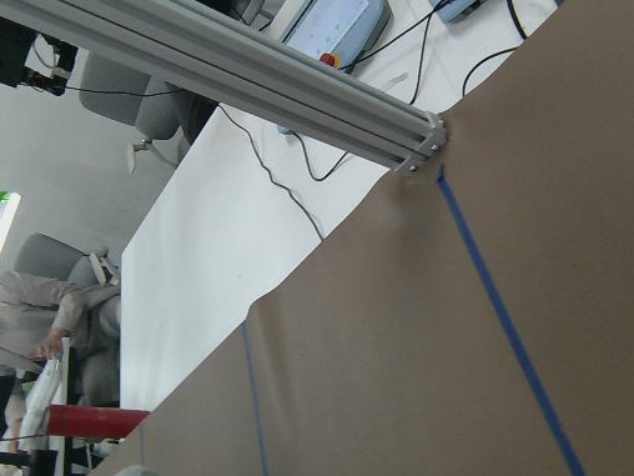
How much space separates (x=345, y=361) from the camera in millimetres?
646

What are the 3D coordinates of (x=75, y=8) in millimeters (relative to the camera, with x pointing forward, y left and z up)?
(396, 168, 160)

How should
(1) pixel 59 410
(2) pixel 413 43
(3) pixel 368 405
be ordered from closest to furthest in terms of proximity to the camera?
(3) pixel 368 405 < (2) pixel 413 43 < (1) pixel 59 410

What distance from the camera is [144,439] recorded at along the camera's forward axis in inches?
41.76

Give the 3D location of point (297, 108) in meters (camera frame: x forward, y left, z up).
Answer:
(0.510, 0.017, 0.115)

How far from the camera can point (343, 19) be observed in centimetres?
95.4

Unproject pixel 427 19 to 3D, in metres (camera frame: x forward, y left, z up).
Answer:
(0.826, -0.157, 0.311)

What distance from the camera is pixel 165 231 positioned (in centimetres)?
150.2

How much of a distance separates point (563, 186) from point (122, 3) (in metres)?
0.366

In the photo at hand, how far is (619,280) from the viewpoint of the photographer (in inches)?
16.61

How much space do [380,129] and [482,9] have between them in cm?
30.2

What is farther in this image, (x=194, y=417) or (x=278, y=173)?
(x=278, y=173)

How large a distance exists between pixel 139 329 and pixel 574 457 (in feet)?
4.174

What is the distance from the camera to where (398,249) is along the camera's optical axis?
0.616m

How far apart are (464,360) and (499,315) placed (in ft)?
0.174

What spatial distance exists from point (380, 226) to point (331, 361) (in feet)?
0.543

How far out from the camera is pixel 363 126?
546 mm

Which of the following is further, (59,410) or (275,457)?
(59,410)

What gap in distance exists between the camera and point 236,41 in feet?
1.463

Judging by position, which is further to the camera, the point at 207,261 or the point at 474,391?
the point at 207,261

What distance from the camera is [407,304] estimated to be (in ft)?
1.930

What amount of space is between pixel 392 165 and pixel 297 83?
0.511ft

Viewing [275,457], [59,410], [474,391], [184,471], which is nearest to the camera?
[474,391]
